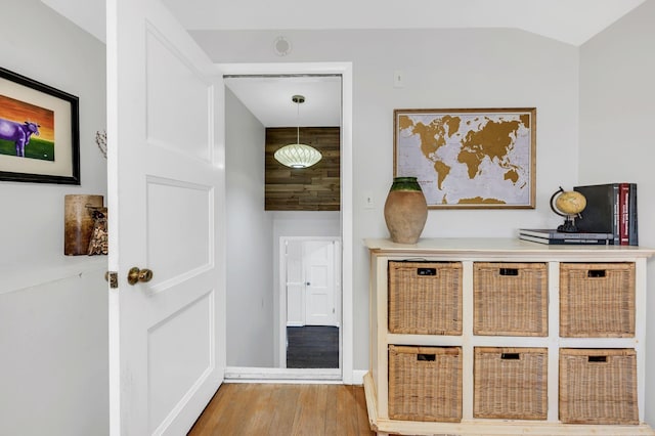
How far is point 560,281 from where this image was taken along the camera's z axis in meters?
1.53

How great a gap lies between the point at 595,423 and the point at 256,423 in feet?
5.34

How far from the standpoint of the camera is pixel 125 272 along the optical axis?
3.73 ft

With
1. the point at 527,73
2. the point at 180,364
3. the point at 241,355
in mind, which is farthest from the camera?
the point at 241,355

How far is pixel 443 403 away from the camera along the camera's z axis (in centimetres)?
155

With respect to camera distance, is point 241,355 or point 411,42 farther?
point 241,355

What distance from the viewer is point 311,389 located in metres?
2.04

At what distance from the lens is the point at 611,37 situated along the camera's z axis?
179cm

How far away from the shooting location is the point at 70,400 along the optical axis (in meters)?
1.51

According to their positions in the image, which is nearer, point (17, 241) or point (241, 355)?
point (17, 241)

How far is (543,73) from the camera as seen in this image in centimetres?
204

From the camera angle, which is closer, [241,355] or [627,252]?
[627,252]

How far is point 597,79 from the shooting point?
1895 mm

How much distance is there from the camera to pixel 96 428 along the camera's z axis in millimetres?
1673

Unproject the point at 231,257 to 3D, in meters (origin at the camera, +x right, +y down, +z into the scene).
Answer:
(-0.90, 0.37, 3.10)

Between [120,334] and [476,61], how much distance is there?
2.33 m

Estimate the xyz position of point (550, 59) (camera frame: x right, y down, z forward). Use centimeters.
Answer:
(137, -98, 203)

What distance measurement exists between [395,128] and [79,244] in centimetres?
182

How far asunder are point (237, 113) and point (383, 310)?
2573mm

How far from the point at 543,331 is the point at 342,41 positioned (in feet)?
6.41

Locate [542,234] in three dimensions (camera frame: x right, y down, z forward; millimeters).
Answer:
(1128, 88, 1725)

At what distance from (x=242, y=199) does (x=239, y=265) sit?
0.70m

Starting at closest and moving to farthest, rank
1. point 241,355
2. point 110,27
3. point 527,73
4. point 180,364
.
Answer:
point 110,27, point 180,364, point 527,73, point 241,355
